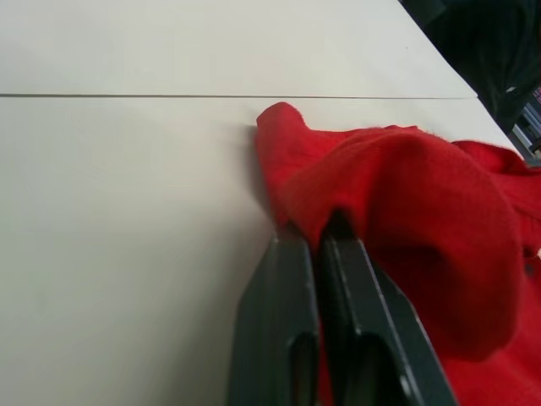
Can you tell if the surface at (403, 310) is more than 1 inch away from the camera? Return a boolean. True
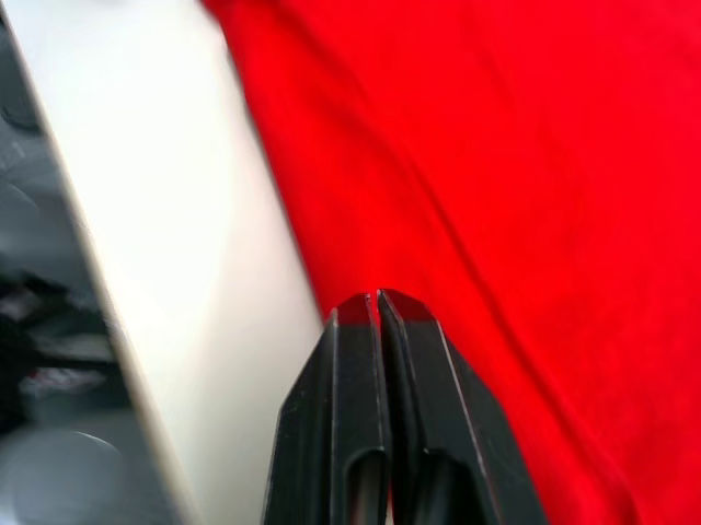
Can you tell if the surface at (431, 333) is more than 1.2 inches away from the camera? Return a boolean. True
